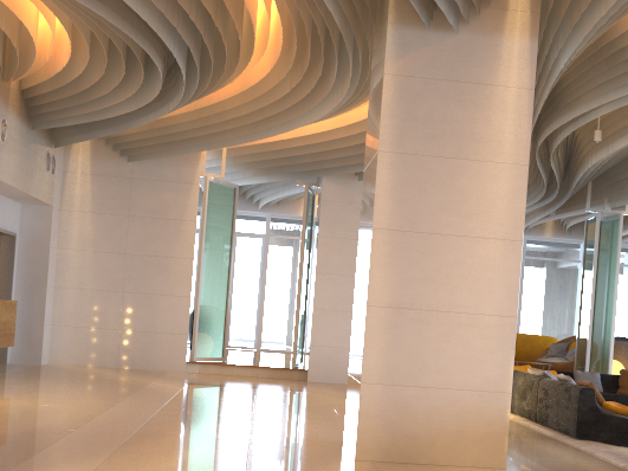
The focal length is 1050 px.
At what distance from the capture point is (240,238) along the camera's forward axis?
25706mm

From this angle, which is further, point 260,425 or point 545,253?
point 545,253

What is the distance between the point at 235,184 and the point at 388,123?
1201 centimetres

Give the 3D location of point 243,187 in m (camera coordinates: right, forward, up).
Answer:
(-1.56, 23.69, 1.05)

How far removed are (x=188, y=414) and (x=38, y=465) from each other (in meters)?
4.04

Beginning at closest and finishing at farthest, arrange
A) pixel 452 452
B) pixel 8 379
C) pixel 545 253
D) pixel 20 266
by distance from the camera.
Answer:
pixel 452 452 < pixel 8 379 < pixel 20 266 < pixel 545 253

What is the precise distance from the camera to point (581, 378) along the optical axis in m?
15.2

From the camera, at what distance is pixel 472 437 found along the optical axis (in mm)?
8392

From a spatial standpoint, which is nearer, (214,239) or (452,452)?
(452,452)

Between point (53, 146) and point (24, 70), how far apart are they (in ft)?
11.9

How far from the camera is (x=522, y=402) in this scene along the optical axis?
43.9 feet

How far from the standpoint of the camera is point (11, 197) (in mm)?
16518

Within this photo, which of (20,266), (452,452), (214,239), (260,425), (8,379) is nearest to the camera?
(452,452)

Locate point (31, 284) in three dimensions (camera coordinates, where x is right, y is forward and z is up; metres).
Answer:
(-4.59, 17.50, -0.82)

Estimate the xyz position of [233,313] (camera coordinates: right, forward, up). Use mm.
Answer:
(-1938, 25560, -1887)

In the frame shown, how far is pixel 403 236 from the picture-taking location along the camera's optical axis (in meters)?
8.48

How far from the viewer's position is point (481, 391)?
8421mm

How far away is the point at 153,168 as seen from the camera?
18311mm

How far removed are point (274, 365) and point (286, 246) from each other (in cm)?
712

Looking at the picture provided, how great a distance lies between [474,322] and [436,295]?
384mm

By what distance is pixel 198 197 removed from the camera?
18.3 m

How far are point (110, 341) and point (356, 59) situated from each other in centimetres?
854

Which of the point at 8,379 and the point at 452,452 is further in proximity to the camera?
the point at 8,379
